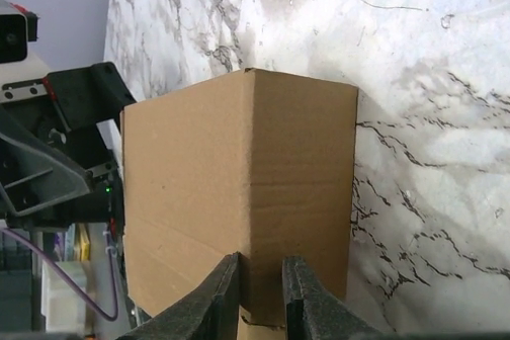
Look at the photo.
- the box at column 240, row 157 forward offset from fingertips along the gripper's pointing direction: 25 millimeters
